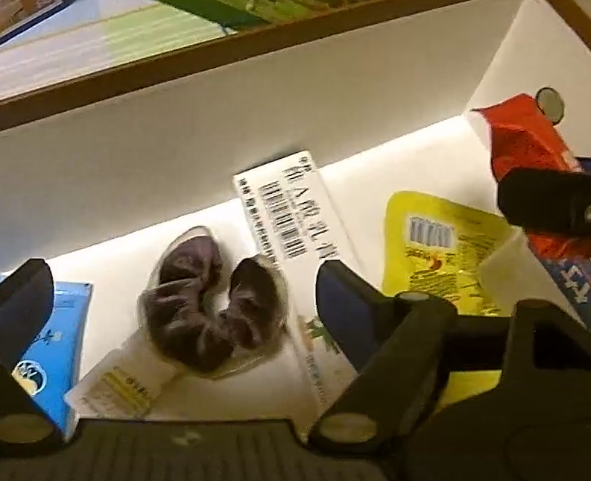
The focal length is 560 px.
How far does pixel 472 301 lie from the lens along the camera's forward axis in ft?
0.840

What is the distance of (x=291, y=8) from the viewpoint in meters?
0.301

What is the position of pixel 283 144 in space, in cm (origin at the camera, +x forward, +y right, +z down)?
(25.3, -0.5, -4.4)

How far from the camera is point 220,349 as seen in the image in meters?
0.216

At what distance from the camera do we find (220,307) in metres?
0.227

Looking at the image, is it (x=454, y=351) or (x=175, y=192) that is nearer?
(x=454, y=351)

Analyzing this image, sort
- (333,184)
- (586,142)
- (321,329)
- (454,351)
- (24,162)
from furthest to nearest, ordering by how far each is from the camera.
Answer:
(333,184) → (586,142) → (321,329) → (24,162) → (454,351)

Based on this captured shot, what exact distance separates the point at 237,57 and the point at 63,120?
6.3cm

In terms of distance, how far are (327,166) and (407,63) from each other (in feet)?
0.247

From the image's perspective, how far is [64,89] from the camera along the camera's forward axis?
158mm

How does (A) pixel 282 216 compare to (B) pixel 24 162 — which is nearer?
(B) pixel 24 162

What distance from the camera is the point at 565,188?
0.156 meters

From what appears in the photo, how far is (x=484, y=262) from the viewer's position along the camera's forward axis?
0.840ft

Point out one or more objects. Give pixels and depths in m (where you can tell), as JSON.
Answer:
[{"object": "blue sachet", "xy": [51, 347]}, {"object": "yellow packet", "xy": [438, 250], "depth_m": 0.275}, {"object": "dark purple scrunchie", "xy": [208, 323], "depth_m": 0.216}, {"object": "white barcoded pack", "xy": [293, 216], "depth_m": 0.249}]

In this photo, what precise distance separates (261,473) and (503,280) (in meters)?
0.212

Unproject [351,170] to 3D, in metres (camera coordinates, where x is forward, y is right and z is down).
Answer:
(0.299, 0.030, -0.037)

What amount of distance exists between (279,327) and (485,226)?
0.126 m

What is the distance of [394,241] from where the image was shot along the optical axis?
0.278 metres
